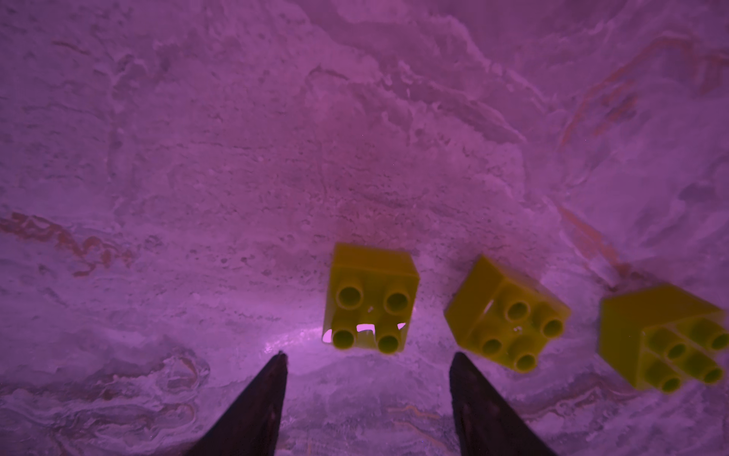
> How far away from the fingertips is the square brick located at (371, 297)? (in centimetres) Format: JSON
{"value_cm": 2.7}
